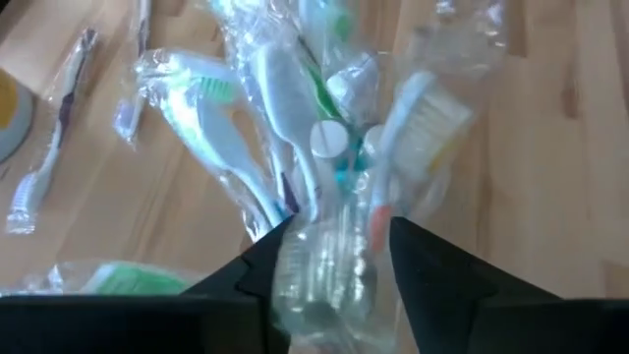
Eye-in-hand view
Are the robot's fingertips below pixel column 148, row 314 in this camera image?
no
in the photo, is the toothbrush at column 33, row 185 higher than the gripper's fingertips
yes
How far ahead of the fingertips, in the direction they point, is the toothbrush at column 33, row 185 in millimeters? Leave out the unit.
147
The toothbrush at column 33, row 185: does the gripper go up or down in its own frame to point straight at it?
down
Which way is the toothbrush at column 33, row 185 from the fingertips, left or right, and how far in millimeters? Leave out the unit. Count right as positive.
-246
